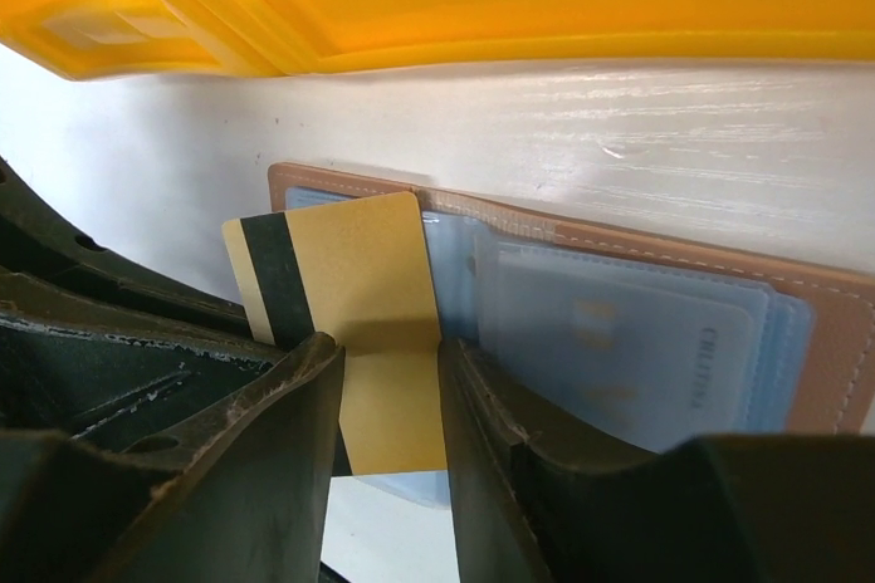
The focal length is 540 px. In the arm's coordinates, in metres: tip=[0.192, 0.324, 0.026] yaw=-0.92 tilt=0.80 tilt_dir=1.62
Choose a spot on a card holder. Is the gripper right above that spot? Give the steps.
Card holder: pixel (856, 307)
Where the gripper would land: (391, 345)
Offset right in the image ≈ 0.091 m
Offset up in the image ≈ 0.037 m
Image right, in the arm's axes = (cos(yaw), sin(yaw)) = (cos(-0.92), sin(-0.92)) = (0.606, -0.796)
Image up, in the arm's axes = (-sin(yaw), cos(yaw)) = (0.796, 0.606)
Move = offset right · image right + offset up · image up = 0.091 · (0.606, -0.796) + 0.037 · (0.796, 0.606) = (0.085, -0.050) m
Goal = tip + move = (0.192, 0.324) + (0.085, -0.050) = (0.277, 0.274) m
Length of the move = √(0.085² + (-0.050)²) = 0.099 m
Lined up (within 0.02 m)? 0.099 ≥ 0.02, so no
